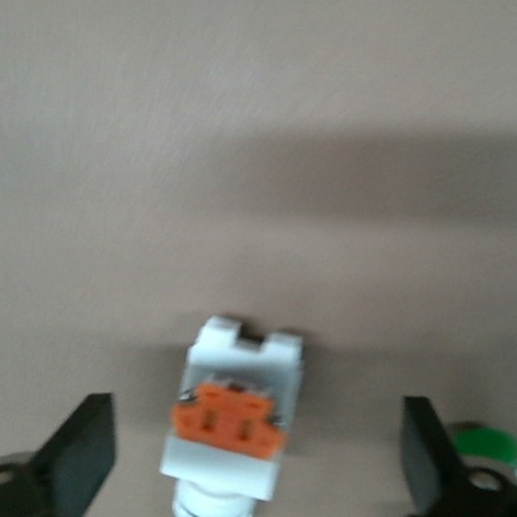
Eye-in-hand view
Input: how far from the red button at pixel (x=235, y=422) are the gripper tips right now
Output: Estimated at 0.3 inches.
